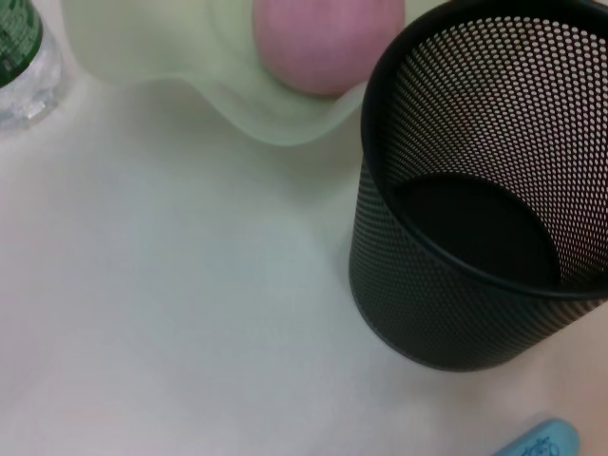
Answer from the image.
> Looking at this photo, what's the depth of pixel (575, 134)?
I'd estimate 186mm.
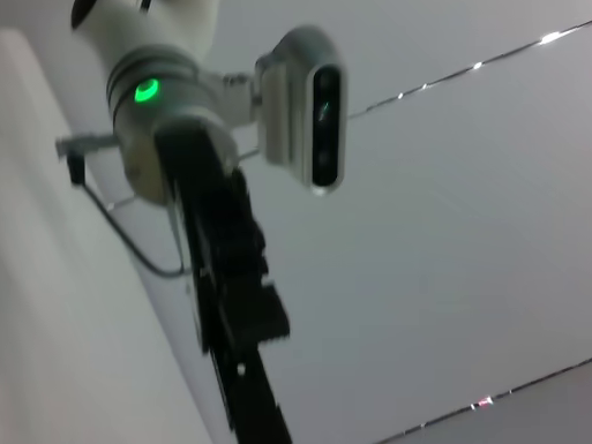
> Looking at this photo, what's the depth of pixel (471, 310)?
I'd estimate 873mm.
